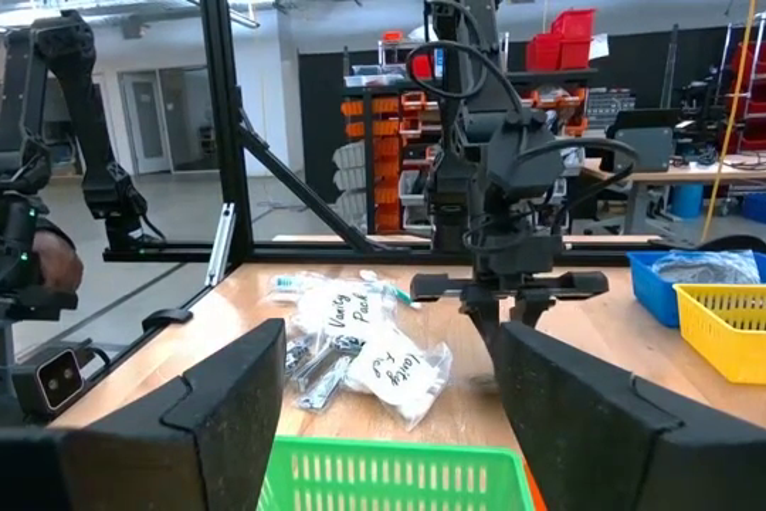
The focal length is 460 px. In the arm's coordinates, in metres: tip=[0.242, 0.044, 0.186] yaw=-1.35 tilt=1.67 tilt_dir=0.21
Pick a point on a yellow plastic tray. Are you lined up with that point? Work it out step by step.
Yellow plastic tray: pixel (732, 331)
Going straight down, the gripper lands: below the picture
Error right in the picture ≈ 0.313 m
Error up in the picture ≈ 0.248 m
Picture right, in the arm's axes = (cos(yaw), sin(yaw)) = (cos(-1.35), sin(-1.35)) = (0.219, -0.976)
Picture up, in the arm's axes = (-sin(yaw), cos(yaw)) = (0.976, 0.219)
Move = error right × picture right + error up × picture up = 0.313 × (0.219, -0.976) + 0.248 × (0.976, 0.219) = (0.311, -0.251) m
New position = tip + move = (0.242, 0.044) + (0.311, -0.251) = (0.553, -0.207) m
Distance to move = √(0.311² + (-0.251)²) = 0.400 m
Lined up (within 0.02 m)? 0.400 ≥ 0.02, so no
